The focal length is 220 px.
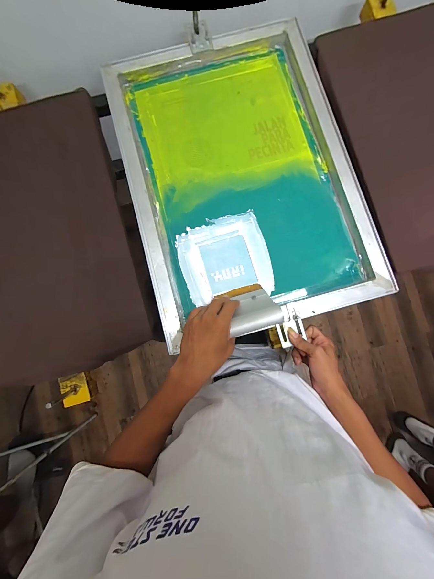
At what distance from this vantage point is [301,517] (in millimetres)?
162

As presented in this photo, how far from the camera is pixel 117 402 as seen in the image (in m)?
1.319

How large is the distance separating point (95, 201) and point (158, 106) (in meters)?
0.268

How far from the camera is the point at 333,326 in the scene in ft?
4.296

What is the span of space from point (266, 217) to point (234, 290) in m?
0.179

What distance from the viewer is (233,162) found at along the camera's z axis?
19.75 inches

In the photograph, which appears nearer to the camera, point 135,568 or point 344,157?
point 135,568

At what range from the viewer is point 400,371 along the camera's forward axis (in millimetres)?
1301

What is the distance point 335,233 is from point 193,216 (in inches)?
12.23

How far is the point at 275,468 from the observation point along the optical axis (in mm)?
201

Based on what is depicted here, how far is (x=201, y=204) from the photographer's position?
493 millimetres

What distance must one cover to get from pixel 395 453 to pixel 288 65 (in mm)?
1797

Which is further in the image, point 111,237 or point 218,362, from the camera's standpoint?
point 111,237

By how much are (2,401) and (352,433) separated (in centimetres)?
171.9

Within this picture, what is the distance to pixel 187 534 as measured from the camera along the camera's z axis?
16.3cm

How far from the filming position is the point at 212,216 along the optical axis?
1.606ft

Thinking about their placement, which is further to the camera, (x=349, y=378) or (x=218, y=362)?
(x=349, y=378)

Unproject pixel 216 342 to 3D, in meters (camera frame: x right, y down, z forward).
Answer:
(-0.001, 0.077, 0.322)

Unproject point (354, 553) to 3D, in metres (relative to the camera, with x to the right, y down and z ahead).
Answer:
(0.089, 0.170, 0.143)

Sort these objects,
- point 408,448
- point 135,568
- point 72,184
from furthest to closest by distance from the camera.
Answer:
point 408,448
point 72,184
point 135,568

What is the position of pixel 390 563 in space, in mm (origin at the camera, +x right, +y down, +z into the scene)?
(109, 173, 140)

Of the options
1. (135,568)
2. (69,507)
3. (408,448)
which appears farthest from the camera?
(408,448)

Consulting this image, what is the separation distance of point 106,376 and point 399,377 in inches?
68.47
